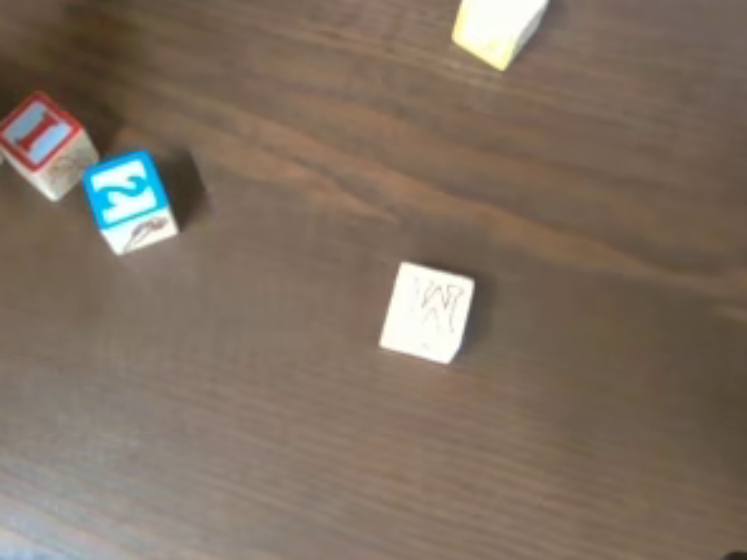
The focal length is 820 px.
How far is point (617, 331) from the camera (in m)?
0.35
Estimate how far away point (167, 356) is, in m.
0.35
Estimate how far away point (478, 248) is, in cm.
36.2
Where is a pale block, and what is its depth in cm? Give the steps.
Location: (427, 321)
Endpoints: (417, 354), (438, 271)
Apparent size = sqrt((438 - 417)^2 + (354 - 271)^2) = 86 px
Real size: about 3.4 cm
Depth = focal length * real size / apparent size = 820 * 3.4 / 86 = 32.4 cm
